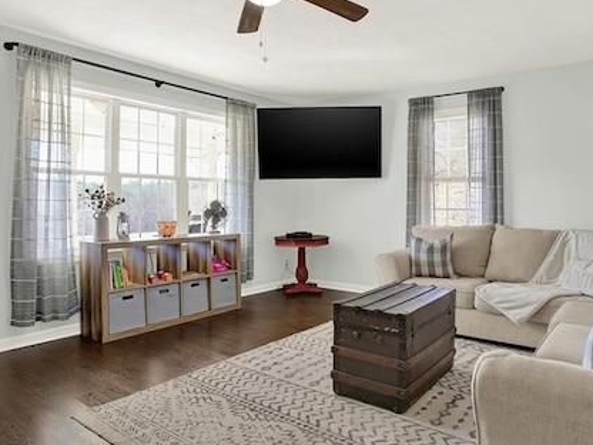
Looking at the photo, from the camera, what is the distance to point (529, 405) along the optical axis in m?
1.07

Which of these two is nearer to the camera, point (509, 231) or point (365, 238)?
point (509, 231)

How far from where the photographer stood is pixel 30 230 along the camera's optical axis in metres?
3.60

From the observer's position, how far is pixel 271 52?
387 cm

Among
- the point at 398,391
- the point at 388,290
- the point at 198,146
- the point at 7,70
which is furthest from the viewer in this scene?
the point at 198,146

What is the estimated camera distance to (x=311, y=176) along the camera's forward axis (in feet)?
16.9

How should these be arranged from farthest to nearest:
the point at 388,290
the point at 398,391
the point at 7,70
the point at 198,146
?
the point at 198,146 > the point at 7,70 > the point at 388,290 > the point at 398,391

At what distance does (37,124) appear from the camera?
361 cm

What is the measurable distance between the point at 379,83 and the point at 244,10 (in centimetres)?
270

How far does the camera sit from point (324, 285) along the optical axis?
5.80m

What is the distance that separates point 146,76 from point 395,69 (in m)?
2.45

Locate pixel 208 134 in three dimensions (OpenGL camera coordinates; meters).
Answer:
(-0.98, 1.00, -5.08)

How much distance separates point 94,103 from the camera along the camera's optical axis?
414 cm

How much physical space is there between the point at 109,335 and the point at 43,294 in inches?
23.6

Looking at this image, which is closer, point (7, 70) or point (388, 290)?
point (388, 290)

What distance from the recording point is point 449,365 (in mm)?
2820

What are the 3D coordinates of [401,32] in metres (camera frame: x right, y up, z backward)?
(0.82, 1.48, -3.29)

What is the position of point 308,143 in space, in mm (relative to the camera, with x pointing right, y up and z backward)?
(158, 930, -5118)

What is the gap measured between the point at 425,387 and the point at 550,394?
159 cm

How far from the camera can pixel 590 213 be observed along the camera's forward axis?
12.6ft

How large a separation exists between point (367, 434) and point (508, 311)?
161 cm

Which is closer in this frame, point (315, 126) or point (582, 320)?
point (582, 320)

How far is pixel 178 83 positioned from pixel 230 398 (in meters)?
3.33
